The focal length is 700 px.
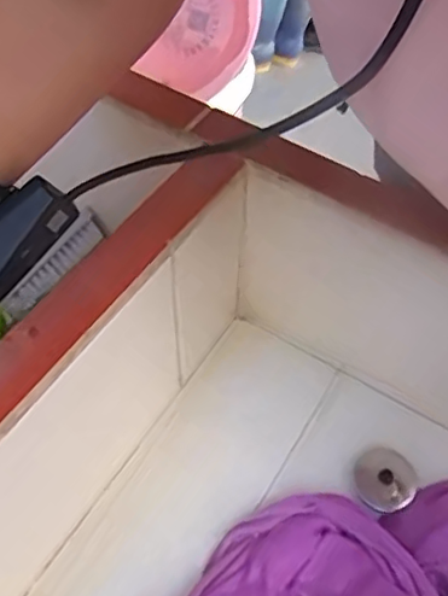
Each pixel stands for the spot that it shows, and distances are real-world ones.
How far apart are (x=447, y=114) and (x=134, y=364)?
1.248 feet

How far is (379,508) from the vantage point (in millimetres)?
517

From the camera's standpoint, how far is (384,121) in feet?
0.823

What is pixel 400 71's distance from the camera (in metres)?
0.235

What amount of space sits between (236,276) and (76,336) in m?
0.238

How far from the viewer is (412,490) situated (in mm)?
521

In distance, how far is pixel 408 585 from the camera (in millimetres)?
454

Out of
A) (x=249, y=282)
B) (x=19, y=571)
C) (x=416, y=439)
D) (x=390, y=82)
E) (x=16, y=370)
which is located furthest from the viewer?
(x=249, y=282)

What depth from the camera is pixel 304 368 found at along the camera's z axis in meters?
0.584

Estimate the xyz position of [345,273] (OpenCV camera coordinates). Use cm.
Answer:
(10.7, -2.2, 60.8)

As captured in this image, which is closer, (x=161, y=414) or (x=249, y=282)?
(x=161, y=414)

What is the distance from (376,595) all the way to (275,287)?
9.95 inches

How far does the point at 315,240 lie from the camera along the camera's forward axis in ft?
2.019

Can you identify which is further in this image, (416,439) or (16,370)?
(416,439)

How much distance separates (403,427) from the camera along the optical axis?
21.58 inches

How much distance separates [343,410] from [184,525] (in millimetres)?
147

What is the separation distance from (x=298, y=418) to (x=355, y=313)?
0.341 feet

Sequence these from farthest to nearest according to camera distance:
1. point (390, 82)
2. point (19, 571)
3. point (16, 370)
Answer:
point (19, 571) > point (16, 370) > point (390, 82)

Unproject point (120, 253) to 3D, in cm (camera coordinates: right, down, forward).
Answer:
(-6.0, -2.6, 41.4)

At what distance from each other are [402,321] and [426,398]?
0.068m

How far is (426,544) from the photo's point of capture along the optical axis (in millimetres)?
475

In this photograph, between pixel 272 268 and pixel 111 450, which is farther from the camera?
pixel 272 268

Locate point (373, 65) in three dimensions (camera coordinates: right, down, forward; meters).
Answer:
(0.050, -0.078, 0.224)
